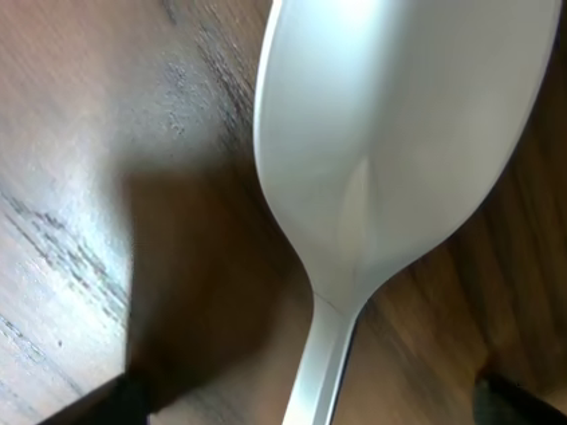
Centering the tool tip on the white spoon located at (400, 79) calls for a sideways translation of 0.015 metres to the right.
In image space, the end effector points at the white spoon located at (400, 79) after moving up.
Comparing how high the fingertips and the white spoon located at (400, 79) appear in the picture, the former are lower.
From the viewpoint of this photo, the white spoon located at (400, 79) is 0.063 metres away.
